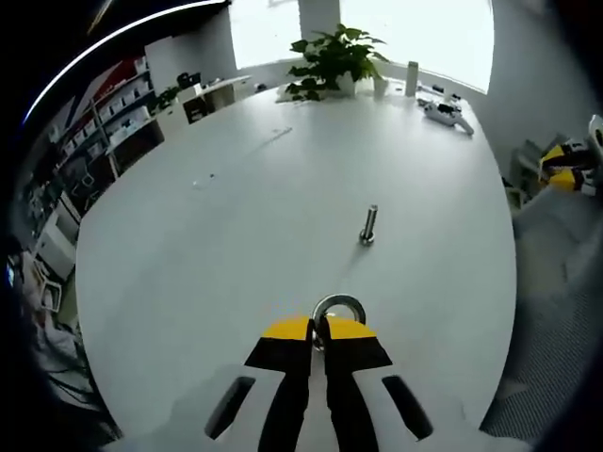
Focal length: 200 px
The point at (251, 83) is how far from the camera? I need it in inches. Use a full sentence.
From the lens, the point at (251, 83) is about 99.4 in away.
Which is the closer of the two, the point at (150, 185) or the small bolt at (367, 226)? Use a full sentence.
Looking at the point at (150, 185) and the small bolt at (367, 226), the camera sits closer to the small bolt at (367, 226).
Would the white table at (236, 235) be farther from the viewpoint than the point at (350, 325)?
yes
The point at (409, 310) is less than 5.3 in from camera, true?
no
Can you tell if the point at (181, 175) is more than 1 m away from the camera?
no
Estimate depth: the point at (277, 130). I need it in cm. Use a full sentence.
Relative to the camera, the point at (277, 130) sits at a depth of 49.3 cm.
